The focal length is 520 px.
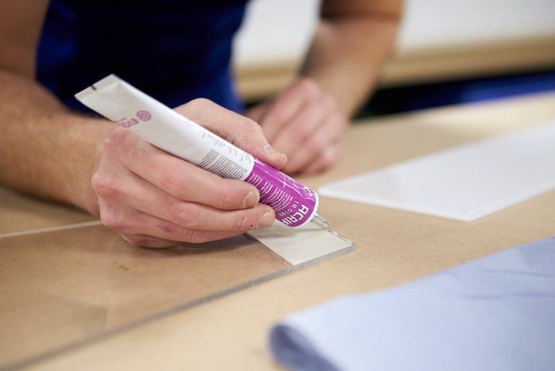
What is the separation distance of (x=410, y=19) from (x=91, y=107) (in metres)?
1.83

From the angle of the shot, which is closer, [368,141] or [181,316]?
[181,316]

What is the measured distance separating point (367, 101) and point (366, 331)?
1934 mm

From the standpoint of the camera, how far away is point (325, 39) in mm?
1084

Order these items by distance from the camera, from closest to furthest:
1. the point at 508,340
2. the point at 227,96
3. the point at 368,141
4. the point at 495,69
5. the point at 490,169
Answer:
the point at 508,340, the point at 490,169, the point at 368,141, the point at 227,96, the point at 495,69

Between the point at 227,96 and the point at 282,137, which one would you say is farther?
the point at 227,96

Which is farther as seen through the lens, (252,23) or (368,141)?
(252,23)

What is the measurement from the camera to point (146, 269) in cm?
46

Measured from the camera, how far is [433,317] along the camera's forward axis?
347 millimetres

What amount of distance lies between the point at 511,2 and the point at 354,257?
2.05 m

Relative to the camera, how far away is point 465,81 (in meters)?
2.27

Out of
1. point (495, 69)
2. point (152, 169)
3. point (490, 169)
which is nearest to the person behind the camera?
point (152, 169)

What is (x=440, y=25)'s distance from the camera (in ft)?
6.66

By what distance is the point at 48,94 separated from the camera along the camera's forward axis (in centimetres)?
66

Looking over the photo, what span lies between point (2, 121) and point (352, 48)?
2.20 ft

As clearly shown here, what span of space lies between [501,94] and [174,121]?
2201 mm

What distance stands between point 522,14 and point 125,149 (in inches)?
86.3

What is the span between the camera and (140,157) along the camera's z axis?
43cm

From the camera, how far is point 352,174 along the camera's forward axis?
76 centimetres

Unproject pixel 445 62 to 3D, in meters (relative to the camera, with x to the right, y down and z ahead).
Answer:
(0.67, -0.49, 2.06)

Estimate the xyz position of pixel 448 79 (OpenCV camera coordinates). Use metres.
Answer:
(0.72, -0.45, 2.18)

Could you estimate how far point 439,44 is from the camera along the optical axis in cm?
204

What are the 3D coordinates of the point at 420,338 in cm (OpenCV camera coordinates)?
(9, 10, 33)
